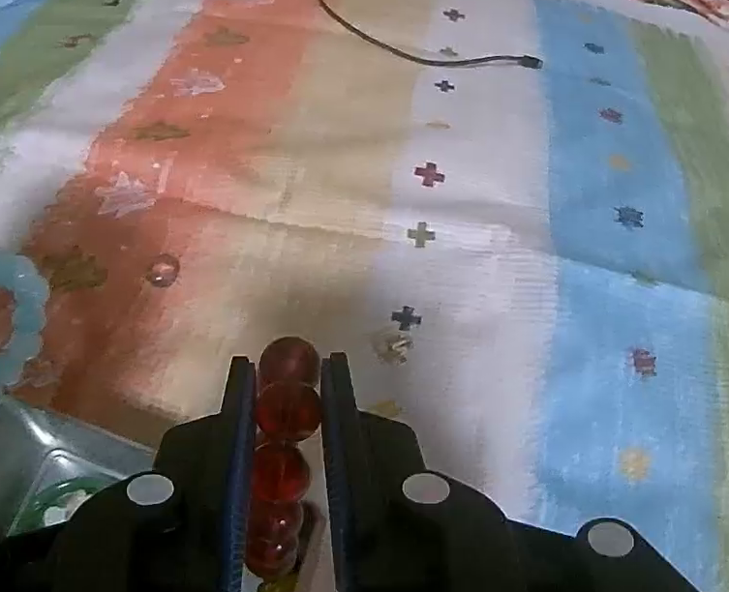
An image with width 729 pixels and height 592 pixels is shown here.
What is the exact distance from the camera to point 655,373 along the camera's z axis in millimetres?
307

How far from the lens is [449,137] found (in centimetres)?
40.7

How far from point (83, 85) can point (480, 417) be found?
1.242ft

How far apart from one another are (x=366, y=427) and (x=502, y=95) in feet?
1.32

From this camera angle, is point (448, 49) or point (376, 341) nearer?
point (376, 341)

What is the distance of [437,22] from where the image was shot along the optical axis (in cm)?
50.1

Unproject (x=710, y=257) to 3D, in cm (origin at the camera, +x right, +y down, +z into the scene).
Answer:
(23.9, -2.0, 36.1)

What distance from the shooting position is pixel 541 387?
0.979 ft

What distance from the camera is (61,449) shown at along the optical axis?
23.9cm

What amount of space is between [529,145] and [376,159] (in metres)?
0.12

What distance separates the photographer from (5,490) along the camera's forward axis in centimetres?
21.6

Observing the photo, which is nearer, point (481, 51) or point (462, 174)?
point (462, 174)

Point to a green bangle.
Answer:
[57,496]

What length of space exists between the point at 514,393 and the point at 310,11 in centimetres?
38.6

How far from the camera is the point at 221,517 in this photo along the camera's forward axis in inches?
2.96

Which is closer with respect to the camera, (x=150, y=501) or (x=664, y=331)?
(x=150, y=501)

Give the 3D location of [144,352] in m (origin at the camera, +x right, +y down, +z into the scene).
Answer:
(-0.113, 0.031, 0.293)

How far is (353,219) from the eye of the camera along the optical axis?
1.167 feet
